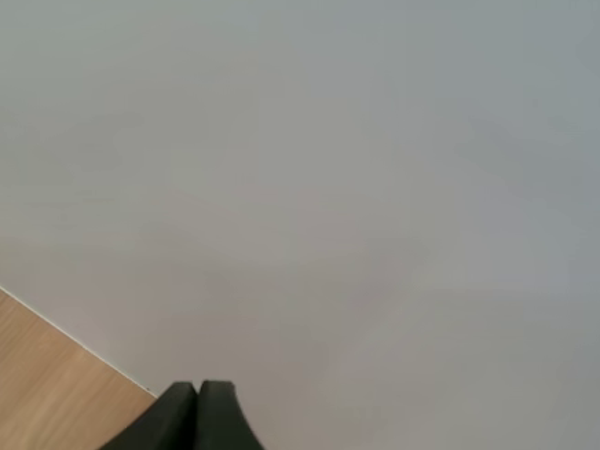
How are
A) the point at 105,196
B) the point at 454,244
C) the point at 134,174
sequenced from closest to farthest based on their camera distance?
the point at 454,244, the point at 134,174, the point at 105,196

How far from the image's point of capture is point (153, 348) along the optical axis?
348 millimetres

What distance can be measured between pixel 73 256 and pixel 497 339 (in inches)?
9.51

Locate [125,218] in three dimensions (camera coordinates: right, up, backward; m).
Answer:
(-0.087, 0.003, -0.262)

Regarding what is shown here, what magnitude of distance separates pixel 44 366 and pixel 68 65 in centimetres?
26.5

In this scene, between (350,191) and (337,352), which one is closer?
(350,191)

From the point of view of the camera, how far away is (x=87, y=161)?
0.245 m

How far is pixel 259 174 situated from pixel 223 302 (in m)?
0.094

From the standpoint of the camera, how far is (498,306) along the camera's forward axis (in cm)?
19.1

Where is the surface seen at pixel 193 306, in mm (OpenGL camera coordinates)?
(-59, -45, -288)

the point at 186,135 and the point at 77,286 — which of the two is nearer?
the point at 186,135

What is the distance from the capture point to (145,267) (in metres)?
0.285

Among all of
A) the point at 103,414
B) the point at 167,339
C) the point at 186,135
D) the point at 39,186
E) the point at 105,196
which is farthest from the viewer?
the point at 103,414

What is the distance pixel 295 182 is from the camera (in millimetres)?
196

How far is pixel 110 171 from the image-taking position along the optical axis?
0.795 feet

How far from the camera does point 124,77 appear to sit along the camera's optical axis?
0.202 m

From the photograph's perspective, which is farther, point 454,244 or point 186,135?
point 186,135

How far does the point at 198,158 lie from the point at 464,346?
0.420ft

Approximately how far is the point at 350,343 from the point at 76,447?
0.778 feet

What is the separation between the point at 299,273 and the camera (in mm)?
228

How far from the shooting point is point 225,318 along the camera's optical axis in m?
0.282

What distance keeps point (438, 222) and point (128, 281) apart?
0.194m

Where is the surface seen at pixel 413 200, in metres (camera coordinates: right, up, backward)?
(0.037, 0.008, -0.179)
